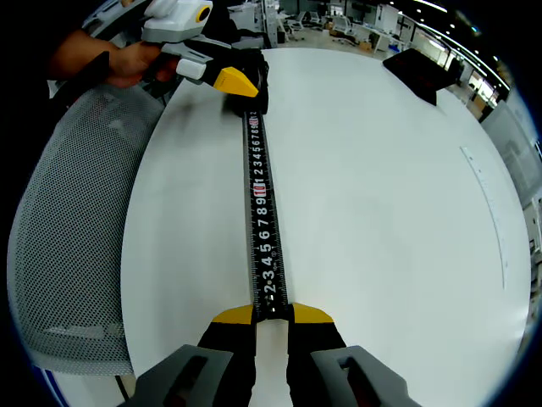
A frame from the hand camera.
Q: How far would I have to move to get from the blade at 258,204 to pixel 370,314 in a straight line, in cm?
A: roughly 12.9 centimetres
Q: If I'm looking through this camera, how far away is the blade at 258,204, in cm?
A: It's about 13.3 centimetres away.
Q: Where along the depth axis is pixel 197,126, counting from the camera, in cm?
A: It's about 21.0 centimetres away.
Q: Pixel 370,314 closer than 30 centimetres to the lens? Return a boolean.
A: true
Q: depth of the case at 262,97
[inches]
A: 7.4 inches or so.
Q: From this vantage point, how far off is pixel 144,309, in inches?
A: 4.8 inches from the camera.
